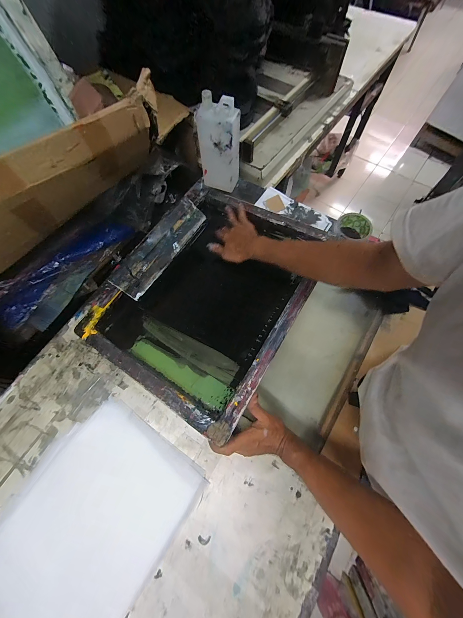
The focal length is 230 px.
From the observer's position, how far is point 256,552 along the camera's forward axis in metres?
0.397

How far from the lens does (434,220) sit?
0.264 metres

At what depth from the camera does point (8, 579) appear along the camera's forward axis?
1.212ft

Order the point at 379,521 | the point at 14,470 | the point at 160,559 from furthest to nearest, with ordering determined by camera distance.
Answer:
the point at 14,470
the point at 160,559
the point at 379,521

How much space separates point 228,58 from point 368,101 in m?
1.006

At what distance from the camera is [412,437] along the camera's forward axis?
0.848ft

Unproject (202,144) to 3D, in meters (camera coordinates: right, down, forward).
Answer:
(-0.074, -0.417, 0.581)

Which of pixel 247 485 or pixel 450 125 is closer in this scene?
pixel 247 485

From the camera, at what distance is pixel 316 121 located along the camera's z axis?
851mm

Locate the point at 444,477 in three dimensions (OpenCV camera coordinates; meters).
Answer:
(0.190, 0.149, 0.203)

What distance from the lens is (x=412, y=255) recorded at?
29.4 centimetres

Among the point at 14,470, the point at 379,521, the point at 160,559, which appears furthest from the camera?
the point at 14,470

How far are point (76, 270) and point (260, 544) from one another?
0.872 metres

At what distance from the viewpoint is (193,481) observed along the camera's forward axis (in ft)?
1.445

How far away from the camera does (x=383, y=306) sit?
55.8cm

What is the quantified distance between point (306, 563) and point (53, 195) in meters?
0.789

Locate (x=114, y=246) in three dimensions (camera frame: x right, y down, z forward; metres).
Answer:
(-0.409, -0.219, 0.798)

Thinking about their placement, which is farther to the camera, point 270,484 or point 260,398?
point 260,398

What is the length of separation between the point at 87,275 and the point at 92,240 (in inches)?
4.90

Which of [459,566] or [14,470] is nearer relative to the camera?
[459,566]

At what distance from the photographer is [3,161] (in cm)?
34.2

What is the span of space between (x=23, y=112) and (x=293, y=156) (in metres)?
0.746

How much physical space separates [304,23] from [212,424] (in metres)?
1.153
